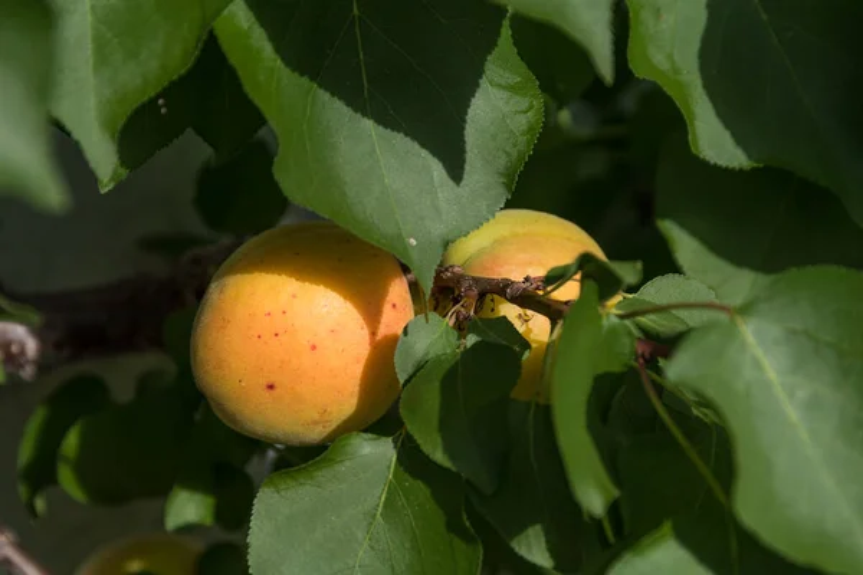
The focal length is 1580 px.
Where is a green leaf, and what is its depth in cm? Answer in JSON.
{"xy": [574, 391], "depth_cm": 29.0}
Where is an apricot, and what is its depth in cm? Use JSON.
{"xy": [301, 334], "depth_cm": 33.5}
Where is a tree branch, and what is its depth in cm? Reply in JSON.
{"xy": [501, 289], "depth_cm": 33.5}
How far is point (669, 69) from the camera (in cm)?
31.9
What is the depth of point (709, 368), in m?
0.285
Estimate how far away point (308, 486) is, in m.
0.337
